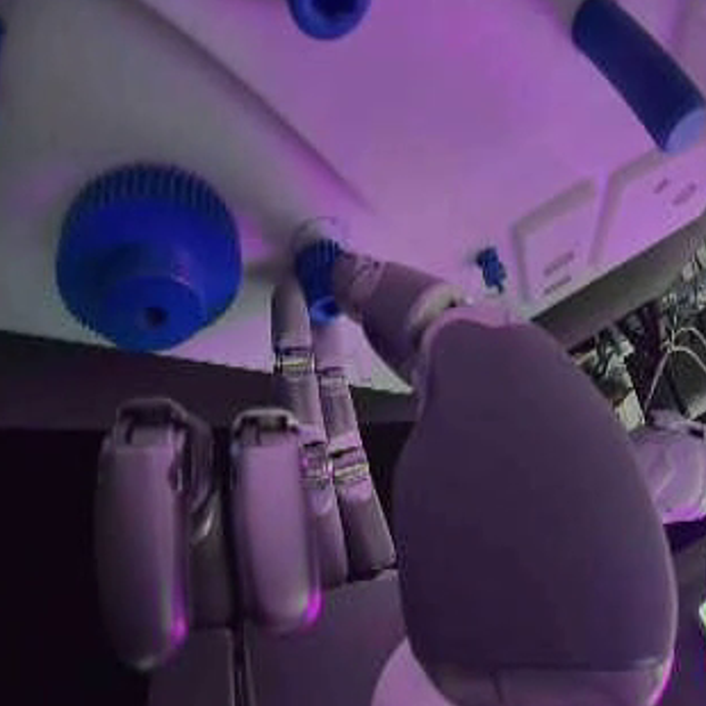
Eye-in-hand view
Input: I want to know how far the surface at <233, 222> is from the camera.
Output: 9.9 centimeters or so.
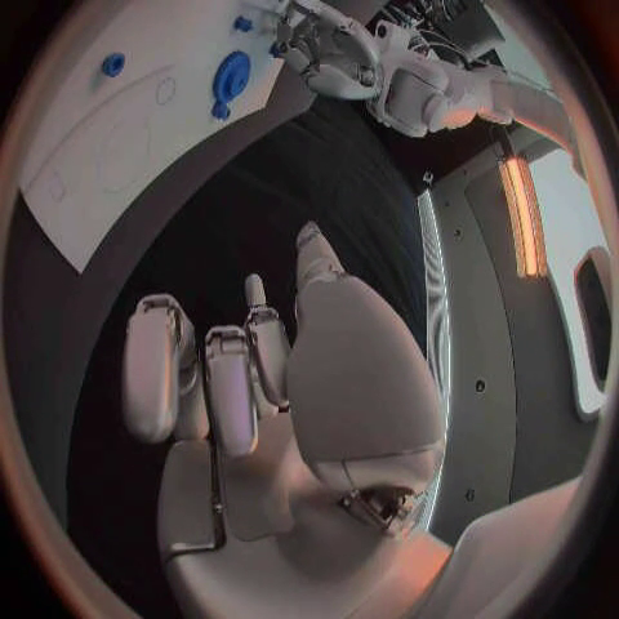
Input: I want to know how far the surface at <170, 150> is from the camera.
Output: 13.9 centimeters or so.
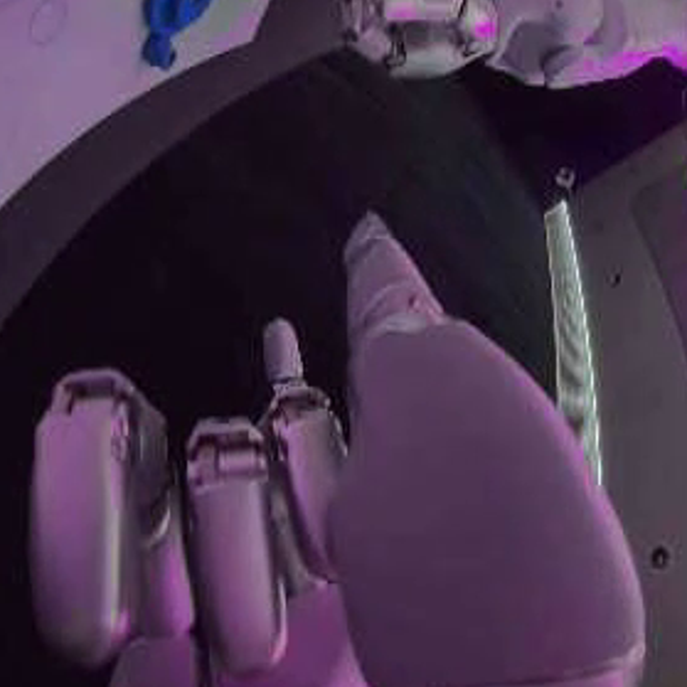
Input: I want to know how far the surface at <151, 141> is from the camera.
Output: 29.1 centimeters or so.
